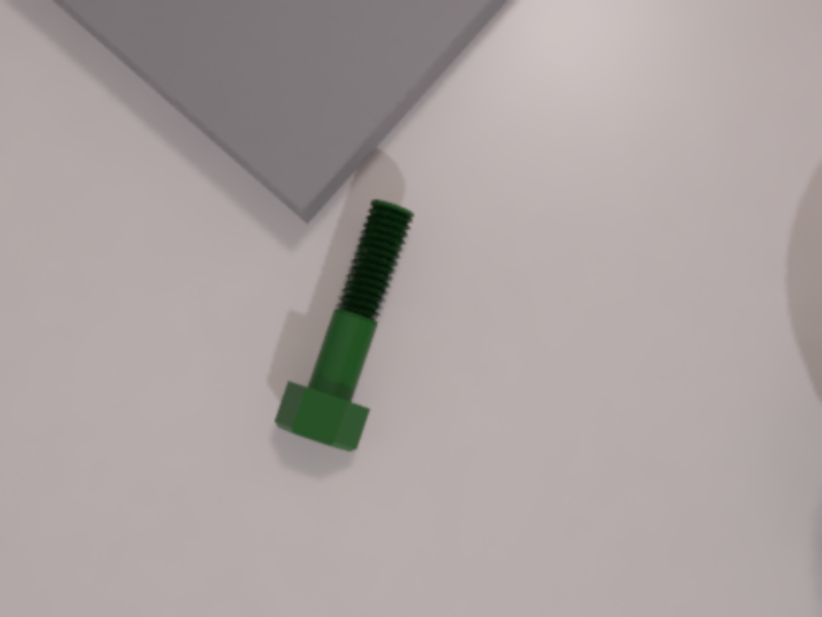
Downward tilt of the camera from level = 85°
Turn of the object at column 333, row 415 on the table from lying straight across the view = 71°
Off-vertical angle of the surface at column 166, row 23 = 90°
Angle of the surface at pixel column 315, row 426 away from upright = 88°
